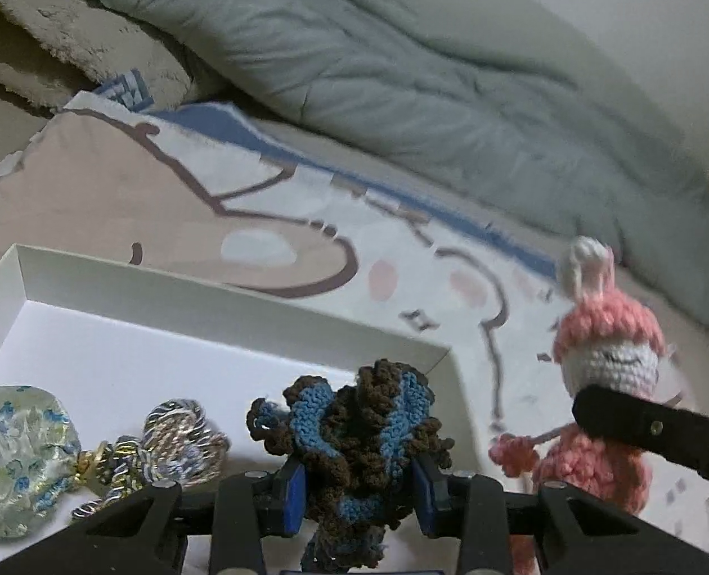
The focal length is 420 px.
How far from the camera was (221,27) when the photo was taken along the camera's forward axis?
0.443m

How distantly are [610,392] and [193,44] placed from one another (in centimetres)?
57.9

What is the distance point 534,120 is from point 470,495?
87.3 cm

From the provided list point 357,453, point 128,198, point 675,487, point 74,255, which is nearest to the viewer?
point 357,453

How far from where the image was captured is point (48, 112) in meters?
0.386

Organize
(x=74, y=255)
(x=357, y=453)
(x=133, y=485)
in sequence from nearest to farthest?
(x=357, y=453) < (x=133, y=485) < (x=74, y=255)

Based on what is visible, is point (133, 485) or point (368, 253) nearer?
point (133, 485)

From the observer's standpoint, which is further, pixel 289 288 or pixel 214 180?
pixel 214 180

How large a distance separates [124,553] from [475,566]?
0.204 feet

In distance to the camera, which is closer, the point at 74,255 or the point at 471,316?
the point at 74,255

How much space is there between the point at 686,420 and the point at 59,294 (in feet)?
1.093

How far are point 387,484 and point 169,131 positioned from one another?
0.394 m

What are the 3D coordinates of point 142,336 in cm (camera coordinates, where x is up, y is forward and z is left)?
(-2.8, 24.9, 13.9)

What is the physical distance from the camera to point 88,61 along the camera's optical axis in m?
0.376

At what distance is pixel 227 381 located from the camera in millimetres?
253

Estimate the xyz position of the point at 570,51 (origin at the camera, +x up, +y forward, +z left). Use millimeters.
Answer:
(675, 908, -570)

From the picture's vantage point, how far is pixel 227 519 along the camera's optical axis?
0.238ft

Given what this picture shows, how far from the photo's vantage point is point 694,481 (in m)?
0.382

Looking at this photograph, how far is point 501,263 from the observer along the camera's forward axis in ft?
1.608

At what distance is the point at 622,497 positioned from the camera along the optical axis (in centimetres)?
12.6

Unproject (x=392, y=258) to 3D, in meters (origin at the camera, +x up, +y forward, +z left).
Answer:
(0.029, 0.406, -0.036)

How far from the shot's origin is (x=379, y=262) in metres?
0.395

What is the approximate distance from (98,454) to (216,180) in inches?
11.54
